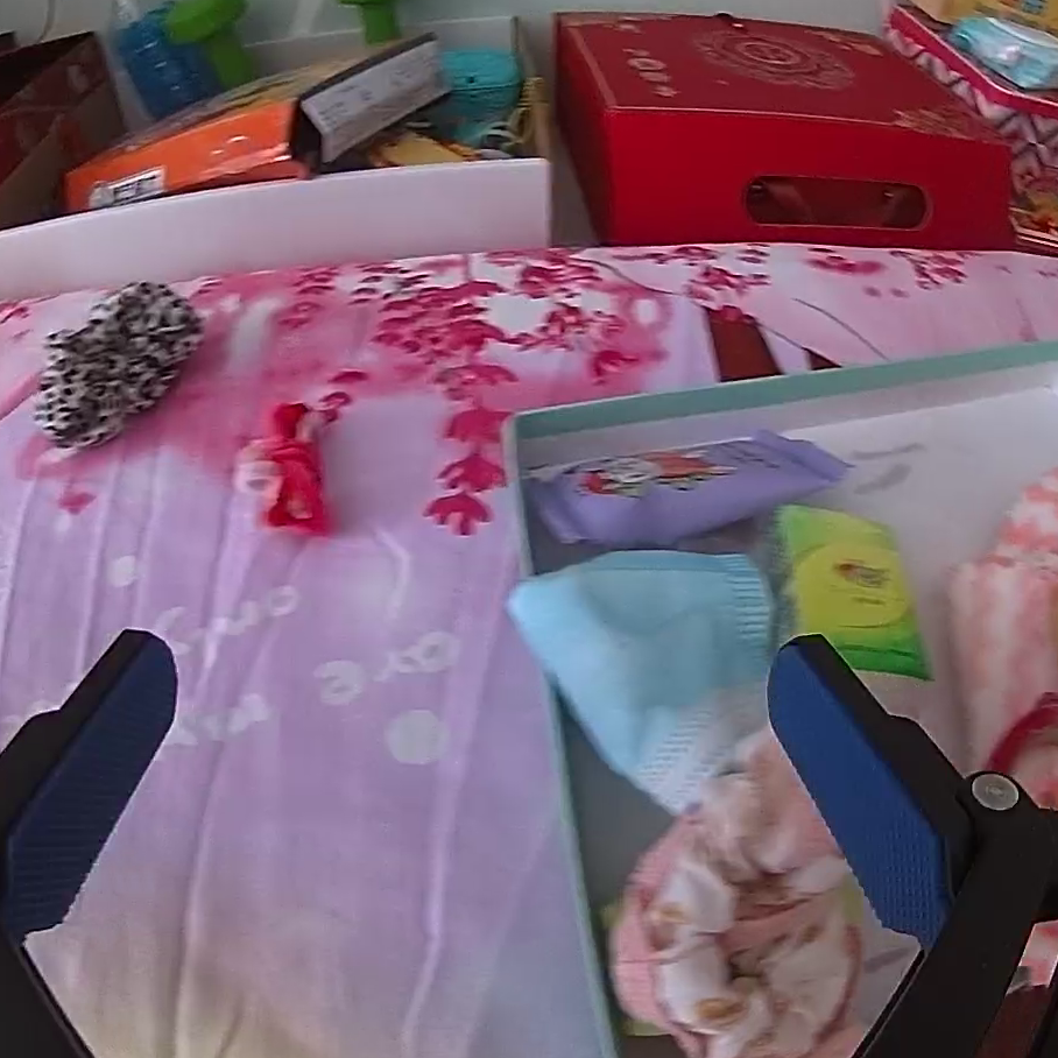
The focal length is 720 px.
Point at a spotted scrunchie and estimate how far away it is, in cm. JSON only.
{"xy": [119, 360], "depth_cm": 30.6}
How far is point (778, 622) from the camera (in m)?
0.196
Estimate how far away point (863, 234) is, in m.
0.436
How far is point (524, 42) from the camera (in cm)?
60.0
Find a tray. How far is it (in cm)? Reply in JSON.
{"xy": [939, 441], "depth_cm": 26.7}
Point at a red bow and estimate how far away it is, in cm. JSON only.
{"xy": [291, 480], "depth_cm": 26.1}
